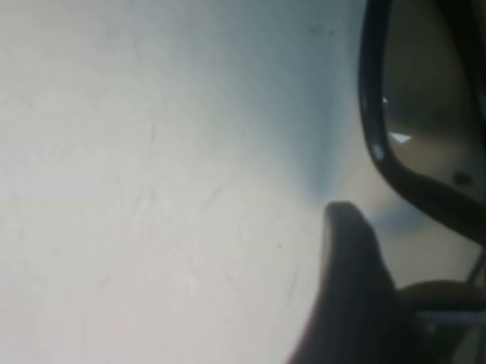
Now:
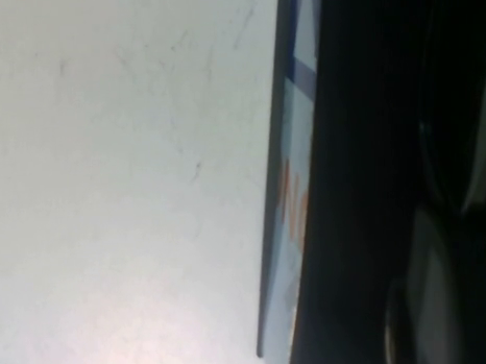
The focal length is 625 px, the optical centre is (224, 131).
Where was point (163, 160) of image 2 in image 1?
out of view
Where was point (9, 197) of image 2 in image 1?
out of view
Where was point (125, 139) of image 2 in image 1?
out of view
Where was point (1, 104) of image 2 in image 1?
out of view
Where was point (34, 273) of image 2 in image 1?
out of view
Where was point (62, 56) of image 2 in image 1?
out of view
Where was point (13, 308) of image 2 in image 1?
out of view
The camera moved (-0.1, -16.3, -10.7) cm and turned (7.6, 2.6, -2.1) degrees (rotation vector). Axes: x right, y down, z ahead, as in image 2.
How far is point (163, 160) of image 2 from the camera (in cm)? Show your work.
Match in image 1: out of view, so can't triangulate
Depth by eye ≈ 18.3 cm
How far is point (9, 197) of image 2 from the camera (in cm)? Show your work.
Match in image 1: out of view, so can't triangulate
Depth by eye ≈ 18.1 cm
